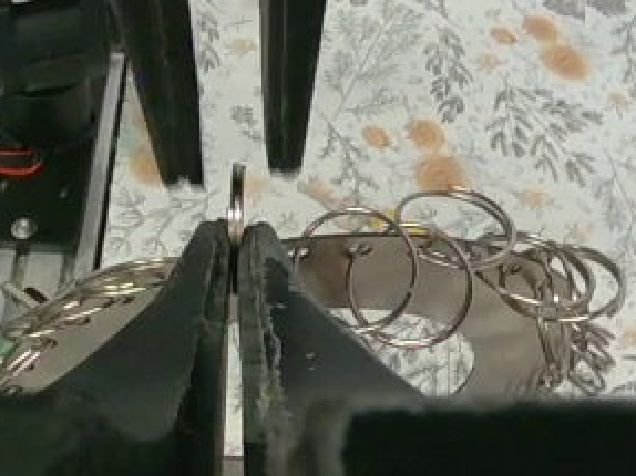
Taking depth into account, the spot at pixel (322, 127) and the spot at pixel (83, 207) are 19 centimetres apart.
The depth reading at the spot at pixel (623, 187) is 66 centimetres.
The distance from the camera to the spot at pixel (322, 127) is 64 centimetres.
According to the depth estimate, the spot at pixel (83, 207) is 56 centimetres from the camera.
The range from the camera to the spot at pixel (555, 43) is 74 centimetres.
